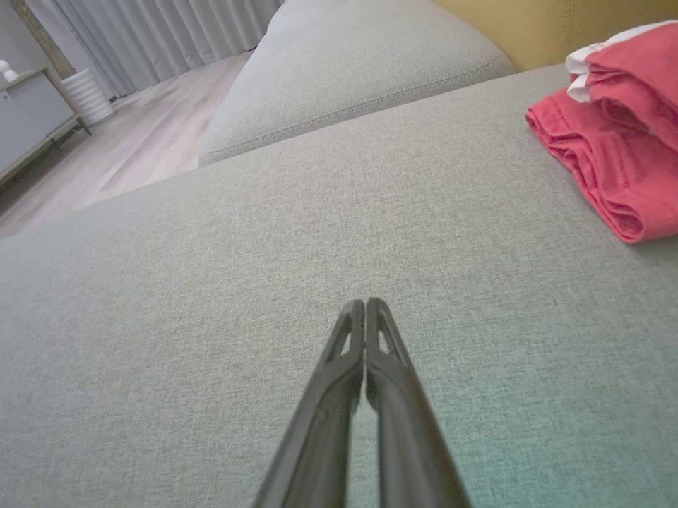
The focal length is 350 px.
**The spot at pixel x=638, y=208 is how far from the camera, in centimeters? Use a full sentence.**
Measured from the camera, the spot at pixel x=638, y=208 is 15.8 centimeters away.

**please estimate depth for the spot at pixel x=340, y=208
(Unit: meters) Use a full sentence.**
Looking through the camera, the spot at pixel x=340, y=208 is about 0.259 meters away.

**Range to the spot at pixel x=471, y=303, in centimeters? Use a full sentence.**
Seen from the camera, the spot at pixel x=471, y=303 lies at a depth of 17.2 centimeters.

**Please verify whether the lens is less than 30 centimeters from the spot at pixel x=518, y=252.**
Yep

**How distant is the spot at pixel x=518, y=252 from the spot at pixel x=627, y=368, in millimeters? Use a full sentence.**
The Euclidean distance from the spot at pixel x=627, y=368 to the spot at pixel x=518, y=252 measures 75 millimeters.

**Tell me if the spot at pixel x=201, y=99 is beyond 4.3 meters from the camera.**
Nope

